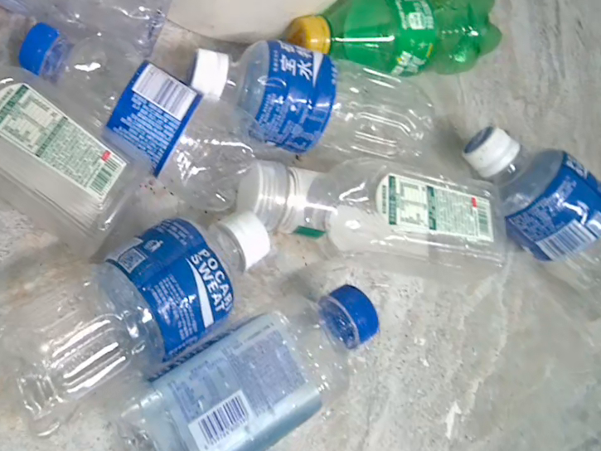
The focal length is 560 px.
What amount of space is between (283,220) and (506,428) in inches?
8.25

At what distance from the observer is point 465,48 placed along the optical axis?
0.451 meters

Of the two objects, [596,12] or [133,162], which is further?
[596,12]

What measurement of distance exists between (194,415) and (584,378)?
31.9 cm

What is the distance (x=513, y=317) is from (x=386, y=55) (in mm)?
201

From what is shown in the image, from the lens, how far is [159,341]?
28.3 cm

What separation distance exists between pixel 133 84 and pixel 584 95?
43.0 centimetres

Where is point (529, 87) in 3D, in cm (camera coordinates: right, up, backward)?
(18.7, 11.5, -54.4)

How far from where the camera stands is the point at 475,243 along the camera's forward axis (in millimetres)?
386

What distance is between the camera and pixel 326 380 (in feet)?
1.051

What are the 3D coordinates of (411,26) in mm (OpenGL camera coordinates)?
(72, 130, -411)

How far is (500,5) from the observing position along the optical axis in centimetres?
55.9

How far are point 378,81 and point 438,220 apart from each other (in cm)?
9.0

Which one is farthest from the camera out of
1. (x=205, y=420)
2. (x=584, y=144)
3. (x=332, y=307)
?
(x=584, y=144)

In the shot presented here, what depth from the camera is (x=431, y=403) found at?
417 mm

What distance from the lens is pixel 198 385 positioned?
0.285 meters

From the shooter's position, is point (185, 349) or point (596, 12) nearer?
point (185, 349)

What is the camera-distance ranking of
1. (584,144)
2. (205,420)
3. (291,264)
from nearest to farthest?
(205,420)
(291,264)
(584,144)

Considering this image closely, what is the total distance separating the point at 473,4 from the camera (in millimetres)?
451

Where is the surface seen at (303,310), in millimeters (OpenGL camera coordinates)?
(-2, -46, -348)

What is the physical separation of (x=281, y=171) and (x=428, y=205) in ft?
0.302

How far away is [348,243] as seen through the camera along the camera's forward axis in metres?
0.369

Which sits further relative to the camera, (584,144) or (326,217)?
(584,144)
